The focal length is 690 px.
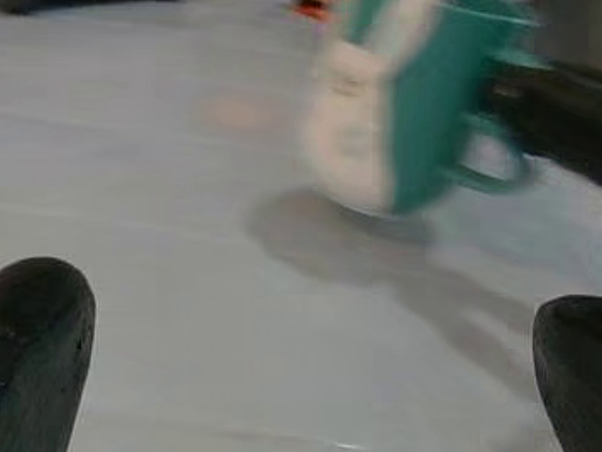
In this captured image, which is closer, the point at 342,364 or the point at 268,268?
the point at 342,364

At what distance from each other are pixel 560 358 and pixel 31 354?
6.9 cm

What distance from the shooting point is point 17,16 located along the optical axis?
580 millimetres

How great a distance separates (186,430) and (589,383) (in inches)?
5.76

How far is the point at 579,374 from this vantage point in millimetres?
91

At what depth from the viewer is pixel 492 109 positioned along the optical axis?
286 millimetres

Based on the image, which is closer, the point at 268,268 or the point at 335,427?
the point at 335,427

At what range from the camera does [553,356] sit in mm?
97

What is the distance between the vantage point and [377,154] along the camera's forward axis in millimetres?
311

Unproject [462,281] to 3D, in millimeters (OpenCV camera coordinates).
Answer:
(72, 25, 311)

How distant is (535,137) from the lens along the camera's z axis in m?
0.269

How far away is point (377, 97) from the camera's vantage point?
302mm

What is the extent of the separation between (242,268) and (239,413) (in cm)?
8.7

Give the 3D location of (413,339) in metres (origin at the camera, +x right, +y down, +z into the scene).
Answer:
(0.044, 0.044, 0.268)

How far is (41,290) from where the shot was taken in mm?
86

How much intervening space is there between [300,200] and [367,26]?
95 mm

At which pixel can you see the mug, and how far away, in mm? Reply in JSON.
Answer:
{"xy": [408, 80], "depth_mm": 295}
